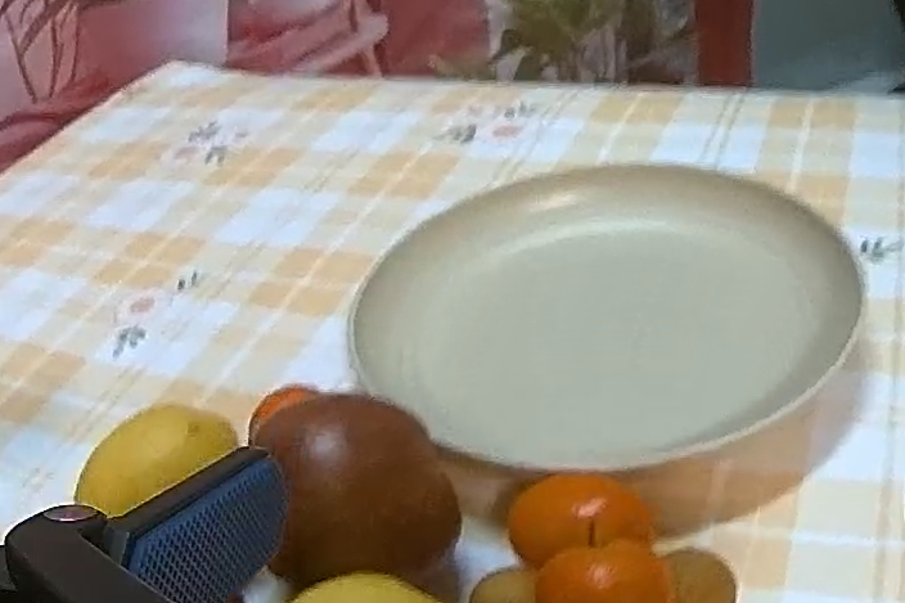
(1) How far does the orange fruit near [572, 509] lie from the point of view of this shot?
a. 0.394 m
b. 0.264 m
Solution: b.
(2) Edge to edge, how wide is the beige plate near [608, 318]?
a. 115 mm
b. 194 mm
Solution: b.
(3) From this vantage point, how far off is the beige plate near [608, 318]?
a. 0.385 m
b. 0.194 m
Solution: a.
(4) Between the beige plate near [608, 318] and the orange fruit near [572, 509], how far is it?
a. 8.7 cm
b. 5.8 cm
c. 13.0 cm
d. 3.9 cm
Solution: c.
